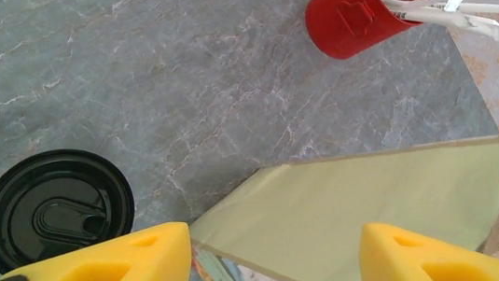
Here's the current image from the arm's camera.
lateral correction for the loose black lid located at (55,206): Left
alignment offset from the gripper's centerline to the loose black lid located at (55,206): Left by 15.3 cm and down by 10.4 cm
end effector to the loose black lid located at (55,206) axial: 12.6 cm
